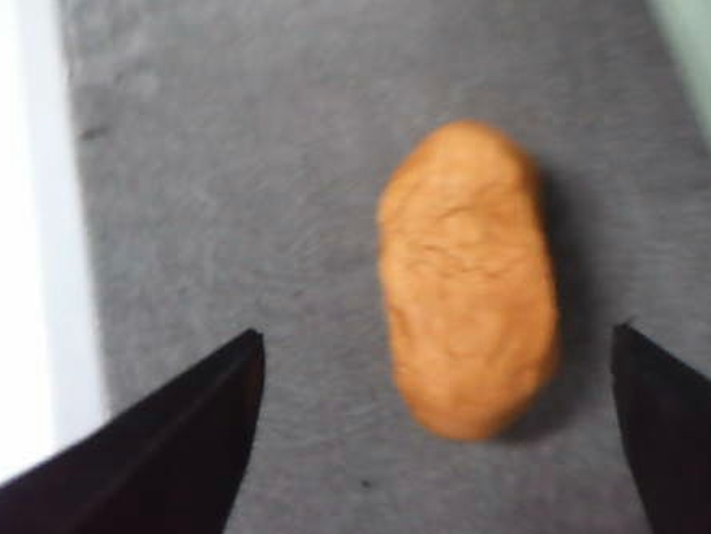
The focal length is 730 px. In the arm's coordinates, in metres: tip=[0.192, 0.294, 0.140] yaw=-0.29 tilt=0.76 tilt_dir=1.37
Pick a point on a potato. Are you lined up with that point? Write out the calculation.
Potato: pixel (467, 279)
Where the gripper would land if it went straight down: (461, 395)
Gap right in the image ≈ 0.001 m
Gap up in the image ≈ 0.032 m
Image right, in the arm's axes = (cos(yaw), sin(yaw)) = (cos(-0.29), sin(-0.29)) = (0.958, -0.286)
Image up, in the arm's axes = (-sin(yaw), cos(yaw)) = (0.286, 0.958)
Move = gap right × image right + gap up × image up = 0.001 × (0.958, -0.286) + 0.032 × (0.286, 0.958) = (0.010, 0.030) m
New position = tip + move = (0.192, 0.294) + (0.010, 0.030) = (0.202, 0.324) m
Length of the move = √(0.010² + 0.030²) = 0.032 m
Lined up (within 0.02 m)? 0.032 ≥ 0.02, so no
